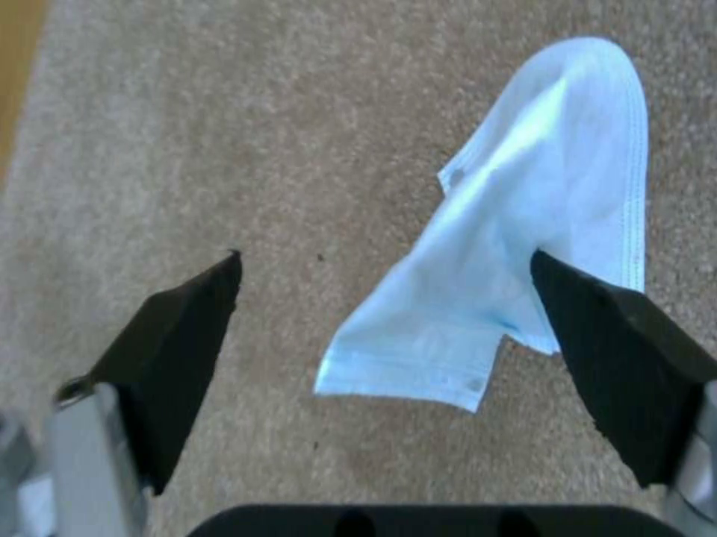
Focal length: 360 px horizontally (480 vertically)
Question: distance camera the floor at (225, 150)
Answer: 24.4 cm

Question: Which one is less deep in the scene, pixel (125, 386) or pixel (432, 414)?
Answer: pixel (125, 386)

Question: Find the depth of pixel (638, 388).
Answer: 8.2 cm

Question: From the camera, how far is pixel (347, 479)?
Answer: 19.4 cm

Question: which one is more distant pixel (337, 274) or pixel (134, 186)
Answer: pixel (134, 186)

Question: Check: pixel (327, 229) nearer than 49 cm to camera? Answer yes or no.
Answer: yes

